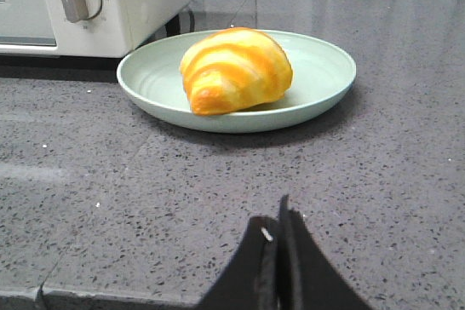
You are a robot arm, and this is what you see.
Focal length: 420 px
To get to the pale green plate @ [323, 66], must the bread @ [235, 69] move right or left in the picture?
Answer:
right
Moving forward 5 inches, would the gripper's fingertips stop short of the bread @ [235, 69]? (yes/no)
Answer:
yes
